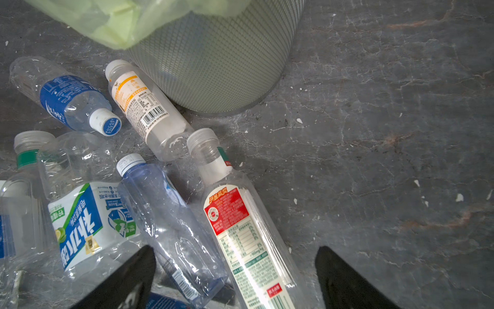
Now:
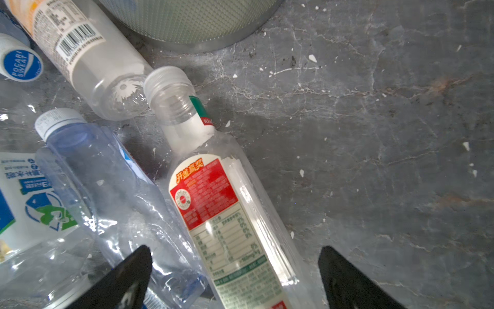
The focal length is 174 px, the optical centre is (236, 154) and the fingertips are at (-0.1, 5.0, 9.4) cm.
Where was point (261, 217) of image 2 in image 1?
[265, 229]
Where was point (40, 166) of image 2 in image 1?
[120, 191]
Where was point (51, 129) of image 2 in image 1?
[127, 167]
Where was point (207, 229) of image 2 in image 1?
[229, 233]
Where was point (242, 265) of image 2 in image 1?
[251, 258]
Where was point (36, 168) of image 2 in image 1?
[112, 192]
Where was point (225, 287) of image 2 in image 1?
[240, 275]
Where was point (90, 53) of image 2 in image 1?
[160, 122]
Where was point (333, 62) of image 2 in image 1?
[314, 123]
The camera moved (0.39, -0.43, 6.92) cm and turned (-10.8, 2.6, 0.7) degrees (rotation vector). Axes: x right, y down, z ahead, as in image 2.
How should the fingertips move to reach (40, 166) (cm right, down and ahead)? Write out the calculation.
Match in image 1: (120, 191)
Lens distortion: small
Without the rotation = (120, 191) rotated by (10.8, -2.6, -0.7) degrees = (111, 160)
Shift in x = 111 - 40 = 71 px
Pixels from centre = 111 - 236 = -125 px
Depth = (focal length * move right - pixels from centre * move ahead) / shift = (174 * 0.39 - (-125) * 6.92) / 71 = (67.86 - (-865)) / 71 = 932.86 / 71 = 13.1 cm
Right of the camera = (x - centre x) * depth / focal length = (40 - 236) * 13.1 / 174 = -14.8 cm
Down from the camera = (y - centre y) * depth / focal length = (166 - 154) * 13.1 / 174 = 0.9 cm
Offset = (right, down, depth) - fingertips = (-14.8, 0.9, 13.1) - (-0.1, 5.0, 9.4) = (-14.7, -4.1, 3.7) cm
Would closing now pinch that exact spot? no
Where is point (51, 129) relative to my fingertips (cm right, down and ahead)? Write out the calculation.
Match in image 1: (127, 167)
Lens distortion: small
Without the rotation = (127, 167) rotated by (10.8, -2.6, -0.7) degrees = (115, 135)
Shift in x = 115 - 51 = 64 px
Pixels from centre = 115 - 236 = -121 px
Depth = (focal length * move right - pixels from centre * move ahead) / shift = (174 * 0.39 - (-121) * 6.92) / 64 = (67.86 - (-837.32)) / 64 = 905.18 / 64 = 14.1 cm
Right of the camera = (x - centre x) * depth / focal length = (51 - 236) * 14.1 / 174 = -15.0 cm
Down from the camera = (y - centre y) * depth / focal length = (129 - 154) * 14.1 / 174 = -2.0 cm
Offset = (right, down, depth) - fingertips = (-15.0, -2.0, 14.1) - (-0.1, 5.0, 9.4) = (-14.9, -7.0, 4.7) cm
Would closing now pinch that exact spot? no
